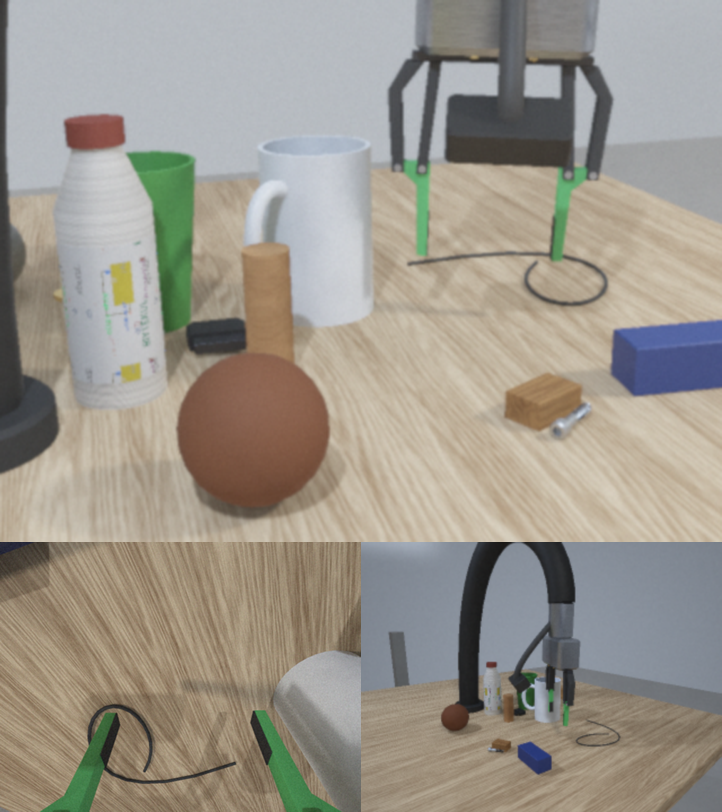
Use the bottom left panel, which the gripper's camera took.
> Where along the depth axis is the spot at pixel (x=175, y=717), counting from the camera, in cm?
17.9 cm
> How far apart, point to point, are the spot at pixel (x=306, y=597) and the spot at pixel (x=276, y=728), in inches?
4.6 in
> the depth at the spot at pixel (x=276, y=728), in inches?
7.5 in
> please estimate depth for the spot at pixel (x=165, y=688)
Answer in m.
0.160 m
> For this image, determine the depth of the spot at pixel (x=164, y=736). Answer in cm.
19.2 cm
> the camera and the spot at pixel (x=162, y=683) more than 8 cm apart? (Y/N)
Y
